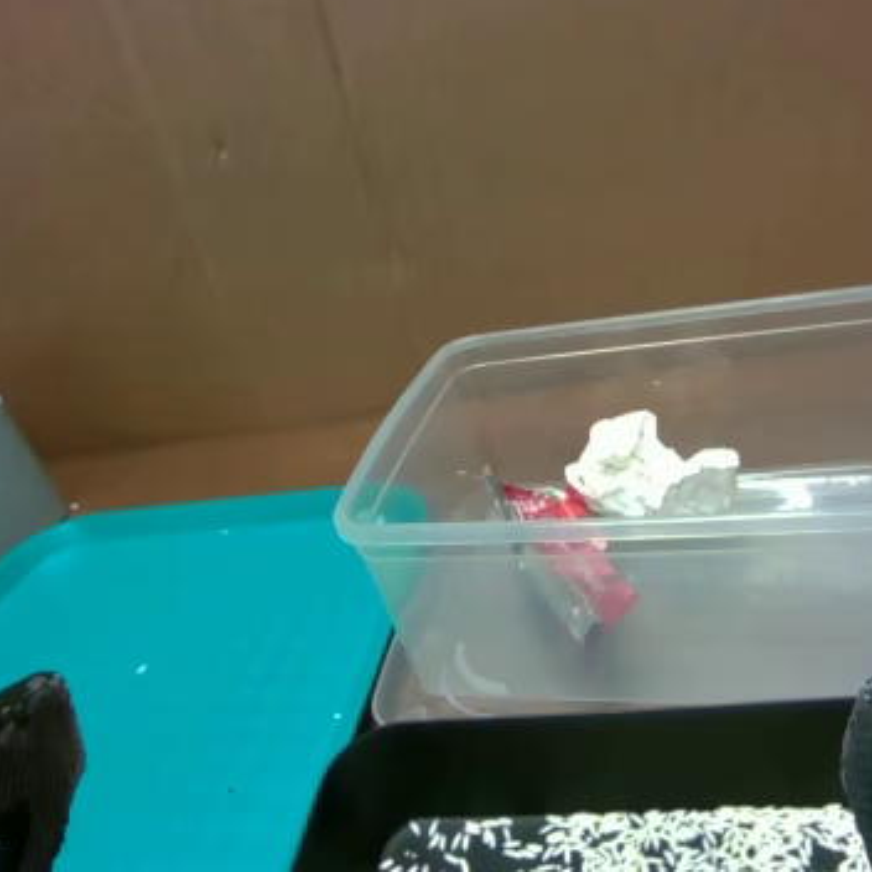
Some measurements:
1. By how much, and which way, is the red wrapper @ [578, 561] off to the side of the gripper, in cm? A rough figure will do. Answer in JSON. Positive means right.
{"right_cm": 4}
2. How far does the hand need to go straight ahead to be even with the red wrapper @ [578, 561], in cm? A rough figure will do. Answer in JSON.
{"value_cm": 16}
